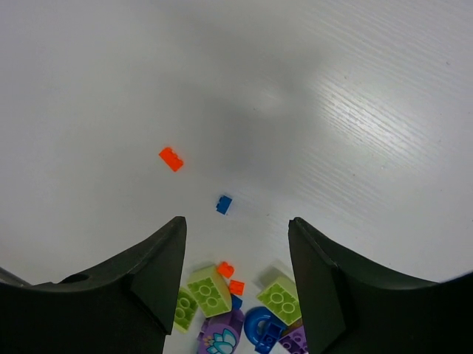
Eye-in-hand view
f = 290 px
**If you scatter-plot the objects' pixel coordinates on matplotlib's default y-up axes without inverting them, which of the small orange brick near x=237, y=287 or the small blue brick near x=224, y=203 is plotted lower?**
The small blue brick.

**Which of the small blue brick near x=224, y=203 or the lime green brick near x=208, y=285 has the larger y coordinate if y increases upward in the image?**
The small blue brick.

